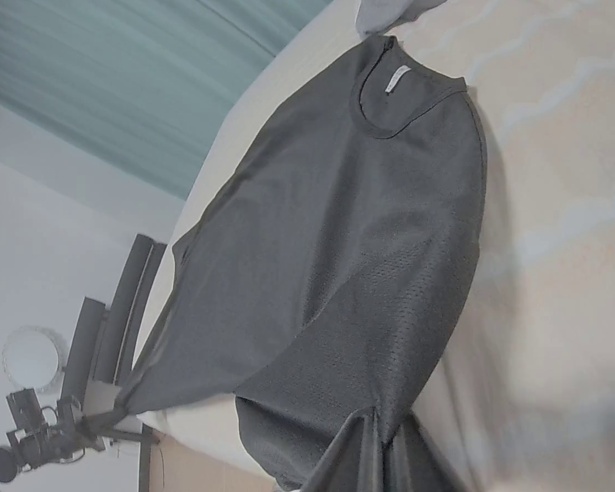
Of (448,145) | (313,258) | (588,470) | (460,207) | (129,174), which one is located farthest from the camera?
(129,174)

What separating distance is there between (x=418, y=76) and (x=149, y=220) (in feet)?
8.905

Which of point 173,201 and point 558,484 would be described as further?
point 173,201

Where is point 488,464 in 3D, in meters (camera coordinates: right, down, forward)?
(0.066, 0.087, 0.078)

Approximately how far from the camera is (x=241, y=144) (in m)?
0.704

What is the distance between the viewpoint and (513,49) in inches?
5.91

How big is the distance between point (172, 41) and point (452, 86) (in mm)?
1940

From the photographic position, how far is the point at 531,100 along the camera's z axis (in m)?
0.125

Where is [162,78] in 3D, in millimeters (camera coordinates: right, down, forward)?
(-982, -1075, 1683)

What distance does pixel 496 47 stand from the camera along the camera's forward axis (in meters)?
0.165

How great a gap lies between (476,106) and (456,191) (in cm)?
8.2

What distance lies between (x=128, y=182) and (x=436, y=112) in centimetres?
284.4

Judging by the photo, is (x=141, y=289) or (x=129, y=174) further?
(x=129, y=174)

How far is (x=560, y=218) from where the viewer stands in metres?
0.093

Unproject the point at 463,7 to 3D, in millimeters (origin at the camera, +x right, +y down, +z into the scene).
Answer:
(149, -261, 224)

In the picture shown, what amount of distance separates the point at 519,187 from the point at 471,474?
135 millimetres

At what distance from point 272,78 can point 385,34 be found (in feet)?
2.113

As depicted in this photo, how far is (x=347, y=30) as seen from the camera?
0.477 metres

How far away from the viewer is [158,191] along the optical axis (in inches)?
102.10

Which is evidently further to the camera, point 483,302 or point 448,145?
point 448,145

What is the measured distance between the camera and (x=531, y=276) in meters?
0.095

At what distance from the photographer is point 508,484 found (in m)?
0.069

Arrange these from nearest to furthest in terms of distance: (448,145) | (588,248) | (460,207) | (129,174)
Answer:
(588,248), (460,207), (448,145), (129,174)
